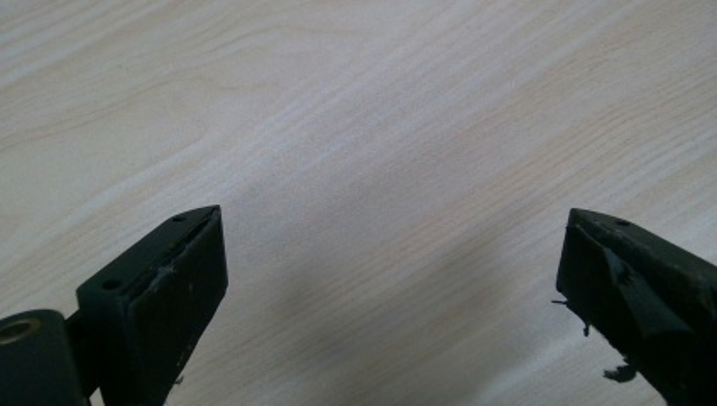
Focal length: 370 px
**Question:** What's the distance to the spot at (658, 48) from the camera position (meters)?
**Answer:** ~0.134 m

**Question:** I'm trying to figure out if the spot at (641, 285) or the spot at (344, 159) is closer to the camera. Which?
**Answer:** The spot at (641, 285)

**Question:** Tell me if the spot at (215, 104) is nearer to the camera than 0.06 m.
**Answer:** No

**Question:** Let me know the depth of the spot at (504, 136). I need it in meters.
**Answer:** ~0.129 m

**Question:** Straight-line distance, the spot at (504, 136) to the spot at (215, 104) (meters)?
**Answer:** ~0.106 m

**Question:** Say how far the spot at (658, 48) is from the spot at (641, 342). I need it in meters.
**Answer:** ~0.124 m

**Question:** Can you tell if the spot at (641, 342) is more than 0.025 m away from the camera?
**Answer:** Yes

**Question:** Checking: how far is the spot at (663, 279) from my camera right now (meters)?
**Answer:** ~0.058 m

